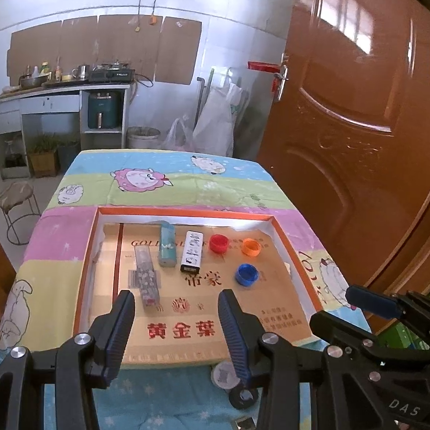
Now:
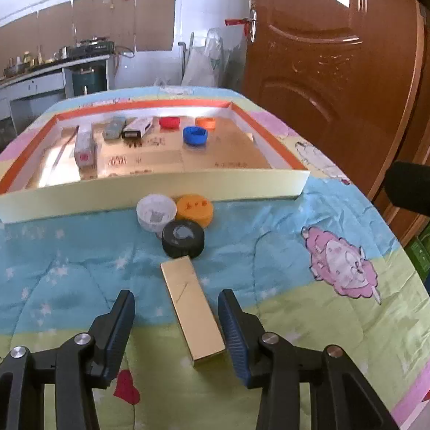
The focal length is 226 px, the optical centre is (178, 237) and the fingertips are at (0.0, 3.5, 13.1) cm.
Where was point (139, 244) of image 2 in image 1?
[216, 400]
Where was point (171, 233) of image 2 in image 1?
[238, 396]
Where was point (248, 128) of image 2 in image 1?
[285, 256]
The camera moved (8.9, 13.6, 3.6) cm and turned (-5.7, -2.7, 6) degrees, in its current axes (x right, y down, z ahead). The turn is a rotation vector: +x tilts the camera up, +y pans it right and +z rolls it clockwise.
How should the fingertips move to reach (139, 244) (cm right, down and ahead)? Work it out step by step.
Match in image 1: (216, 400)
Lens distortion: too large to triangulate
Depth by eye ≈ 15.9 cm
Right of the camera = (x - centre x) * depth / focal length = (139 - 178) * 15.9 / 226 = -2.7 cm
Down from the camera = (y - centre y) * depth / focal length = (244 - 237) * 15.9 / 226 = 0.5 cm
Offset = (right, down, depth) - fingertips = (-2.7, 0.5, 15.9) - (0.0, 3.5, 13.1) = (-2.7, -3.0, 2.8) cm
Between the fingers? no
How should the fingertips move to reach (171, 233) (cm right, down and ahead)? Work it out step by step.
Match in image 1: (238, 396)
Lens distortion: too large to triangulate
Depth by eye ≈ 15.4 cm
Right of the camera = (x - centre x) * depth / focal length = (171 - 178) * 15.4 / 226 = -0.5 cm
Down from the camera = (y - centre y) * depth / focal length = (233 - 237) * 15.4 / 226 = -0.3 cm
Offset = (right, down, depth) - fingertips = (-0.5, -0.3, 15.4) - (0.0, 3.5, 13.1) = (-0.5, -3.8, 2.3) cm
Between the fingers? no
